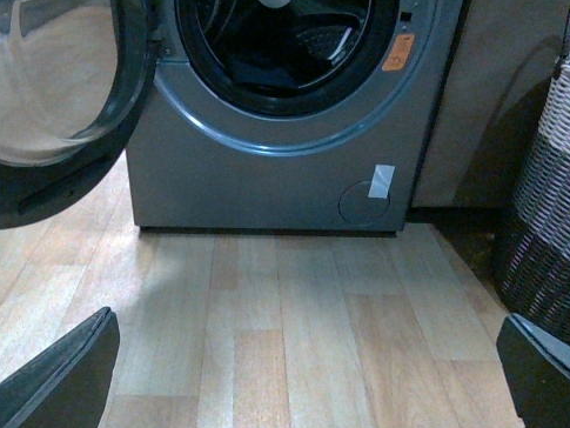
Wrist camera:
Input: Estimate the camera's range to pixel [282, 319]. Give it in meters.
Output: 0.86
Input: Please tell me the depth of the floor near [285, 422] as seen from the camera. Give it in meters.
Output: 0.67
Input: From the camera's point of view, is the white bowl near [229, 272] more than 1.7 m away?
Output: no white bowl visible
